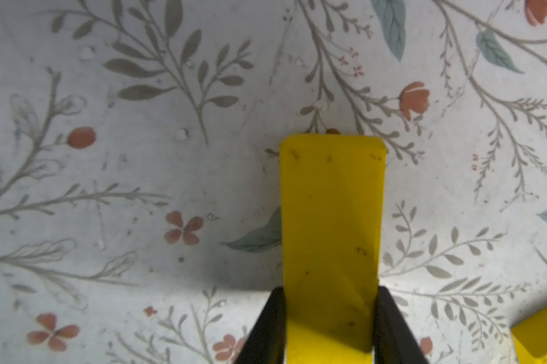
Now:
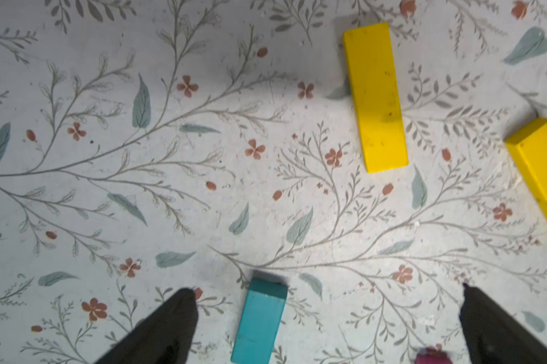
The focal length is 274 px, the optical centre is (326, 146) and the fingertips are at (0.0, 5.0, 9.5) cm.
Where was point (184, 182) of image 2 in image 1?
out of view
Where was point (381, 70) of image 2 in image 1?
[350, 243]
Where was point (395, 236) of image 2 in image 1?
out of view
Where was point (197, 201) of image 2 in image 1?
out of view
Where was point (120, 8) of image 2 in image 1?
out of view
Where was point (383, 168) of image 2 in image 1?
out of view
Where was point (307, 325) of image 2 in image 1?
out of view
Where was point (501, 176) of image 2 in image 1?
out of view
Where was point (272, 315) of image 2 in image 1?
out of view
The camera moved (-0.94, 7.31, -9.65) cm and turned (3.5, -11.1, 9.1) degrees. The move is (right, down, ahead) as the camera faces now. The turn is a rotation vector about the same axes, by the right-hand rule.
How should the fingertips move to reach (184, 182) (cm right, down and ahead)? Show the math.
In image 1: out of view, so can't triangulate
Depth ≈ 19.9 cm
Right of the camera ≈ -10.3 cm
Down from the camera ≈ 2.4 cm
From the fingertips = (right, down, depth) - fingertips = (-10.3, 2.4, 19.9) - (0.0, 5.0, 9.5) = (-10.3, -2.6, 10.4) cm
Would closing now pinch that exact spot? no
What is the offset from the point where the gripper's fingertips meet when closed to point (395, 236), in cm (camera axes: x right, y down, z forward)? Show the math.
In image 1: out of view, so can't triangulate
Depth ≈ 20.7 cm
Right of the camera ≈ 5.2 cm
Down from the camera ≈ 6.4 cm
From the fingertips = (right, down, depth) - fingertips = (5.2, 6.4, 20.7) - (0.0, 5.0, 9.5) = (5.2, 1.4, 11.2) cm
Would closing now pinch that exact spot? no
